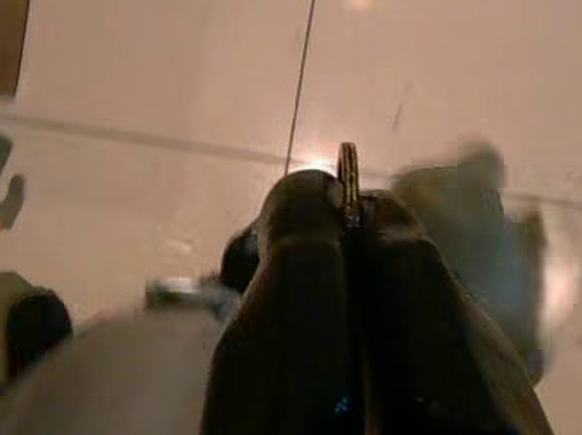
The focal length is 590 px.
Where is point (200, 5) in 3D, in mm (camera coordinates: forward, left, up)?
(589, 94, 221)

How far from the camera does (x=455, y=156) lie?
22.84 inches

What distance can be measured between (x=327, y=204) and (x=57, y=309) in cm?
59.6

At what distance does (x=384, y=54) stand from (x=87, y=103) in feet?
1.028

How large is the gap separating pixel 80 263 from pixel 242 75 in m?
0.263

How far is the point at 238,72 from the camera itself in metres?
0.595

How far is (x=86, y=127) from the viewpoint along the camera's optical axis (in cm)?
60.6

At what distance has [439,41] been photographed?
0.576 metres

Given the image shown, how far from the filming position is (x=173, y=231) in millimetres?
612

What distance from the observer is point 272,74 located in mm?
593

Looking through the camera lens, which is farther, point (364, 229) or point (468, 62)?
point (468, 62)

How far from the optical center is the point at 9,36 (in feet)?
1.960

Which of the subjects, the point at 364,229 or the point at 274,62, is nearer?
the point at 364,229

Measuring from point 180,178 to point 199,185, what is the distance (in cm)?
2.1

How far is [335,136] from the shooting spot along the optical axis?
1.946ft

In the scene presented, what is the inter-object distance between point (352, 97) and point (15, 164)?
0.364m

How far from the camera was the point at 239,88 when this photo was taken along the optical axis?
596mm

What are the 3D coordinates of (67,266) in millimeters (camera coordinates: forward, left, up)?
(622, 238, -52)

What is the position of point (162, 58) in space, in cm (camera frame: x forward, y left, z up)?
(59.5, 13.3, 16.6)

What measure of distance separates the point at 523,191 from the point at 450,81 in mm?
132
